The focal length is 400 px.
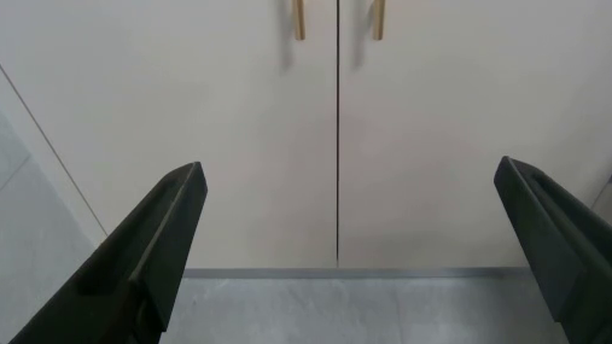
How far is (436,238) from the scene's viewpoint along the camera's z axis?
26.41 inches

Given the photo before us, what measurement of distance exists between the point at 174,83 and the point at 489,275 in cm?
74.9

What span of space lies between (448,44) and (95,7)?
0.371 metres

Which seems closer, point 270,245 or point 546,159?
point 546,159

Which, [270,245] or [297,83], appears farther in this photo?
[270,245]

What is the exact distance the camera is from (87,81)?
1.555 feet

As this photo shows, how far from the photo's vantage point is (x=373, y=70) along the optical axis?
45.4cm

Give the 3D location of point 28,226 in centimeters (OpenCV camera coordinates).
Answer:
(-38.5, 7.6, 55.2)

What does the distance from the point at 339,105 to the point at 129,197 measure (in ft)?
1.169

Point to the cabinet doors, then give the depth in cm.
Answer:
(336, 114), 49.8 cm

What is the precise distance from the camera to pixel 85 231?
671 mm

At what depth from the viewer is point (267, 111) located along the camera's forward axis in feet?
1.635

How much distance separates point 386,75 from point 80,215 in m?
0.527

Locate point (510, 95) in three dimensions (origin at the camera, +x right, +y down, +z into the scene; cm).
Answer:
(24.8, -9.3, 47.1)

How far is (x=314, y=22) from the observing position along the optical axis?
0.419 meters

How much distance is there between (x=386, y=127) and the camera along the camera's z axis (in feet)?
1.671

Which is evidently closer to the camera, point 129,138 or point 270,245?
point 129,138

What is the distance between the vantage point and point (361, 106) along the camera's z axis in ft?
1.602
